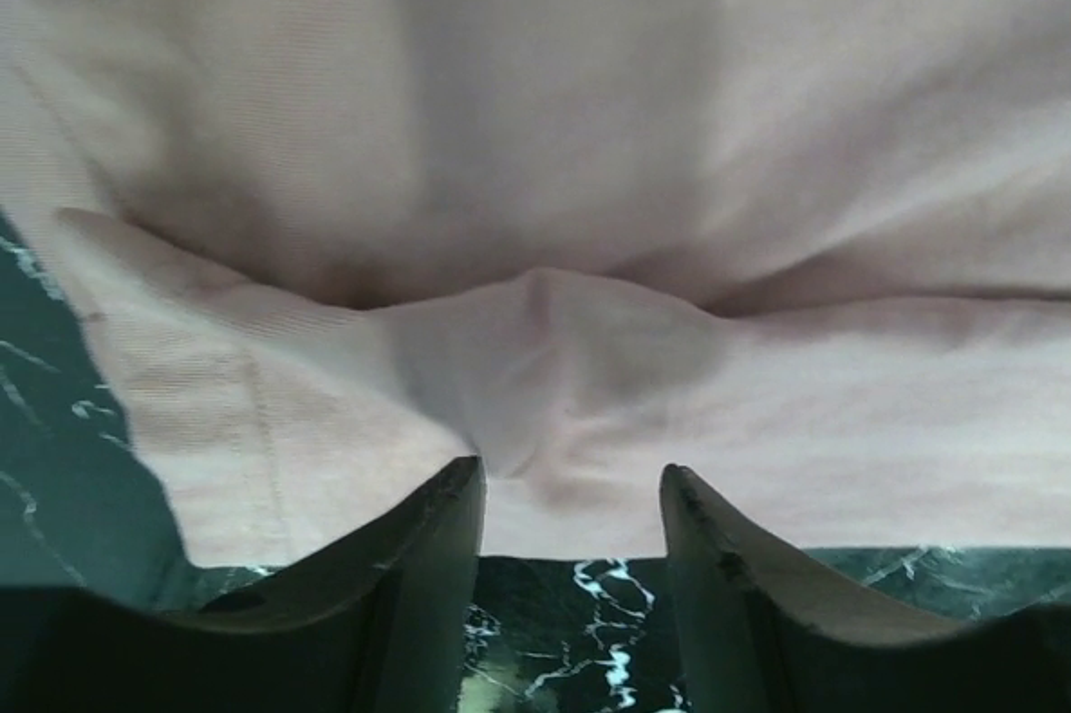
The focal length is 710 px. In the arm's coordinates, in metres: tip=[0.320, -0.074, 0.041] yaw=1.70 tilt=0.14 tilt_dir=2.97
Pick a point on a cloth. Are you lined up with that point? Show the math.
Cloth: at (788, 222)
Where the gripper would land: (570, 435)
Offset right in the picture ≈ 0.042 m
Offset up in the picture ≈ 0.050 m
Picture right, in the arm's axes = (cos(yaw), sin(yaw)) = (cos(1.70), sin(1.70)) = (-0.129, 0.992)
Picture up, in the arm's axes = (-sin(yaw), cos(yaw)) = (-0.992, -0.129)
Move = offset right × picture right + offset up × picture up = 0.042 × (-0.129, 0.992) + 0.050 × (-0.992, -0.129) = (-0.055, 0.035) m
Goal = tip + move = (0.320, -0.074) + (-0.055, 0.035) = (0.265, -0.039) m
Distance to move = √((-0.055)² + 0.035²) = 0.065 m
Lined up (within 0.02 m)? 0.065 ≥ 0.02, so no
